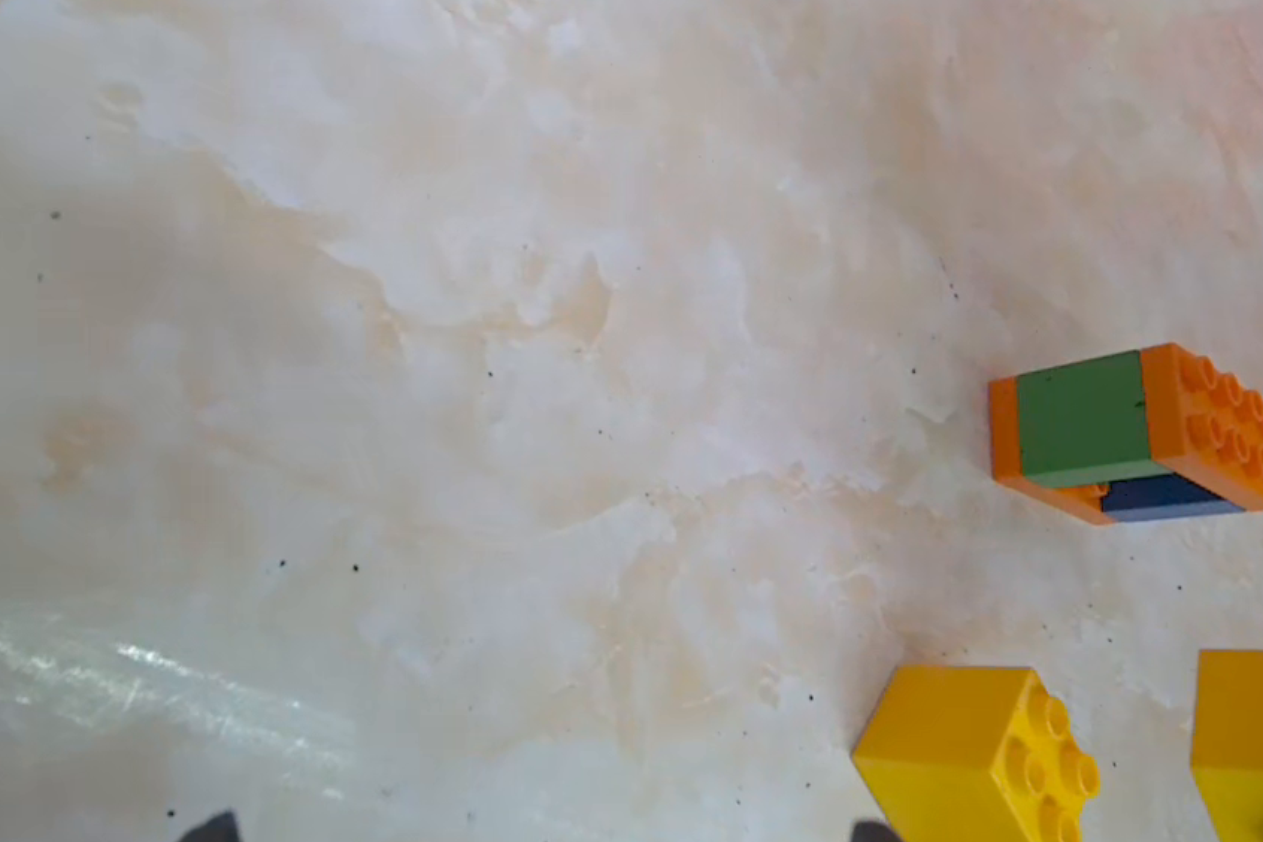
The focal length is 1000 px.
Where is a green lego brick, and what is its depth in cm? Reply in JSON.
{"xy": [1086, 405], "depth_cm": 30.3}
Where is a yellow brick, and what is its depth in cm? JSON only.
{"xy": [975, 766], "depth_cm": 22.6}
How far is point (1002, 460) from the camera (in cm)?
32.0
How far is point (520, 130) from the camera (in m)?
0.235
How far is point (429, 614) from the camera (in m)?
0.193
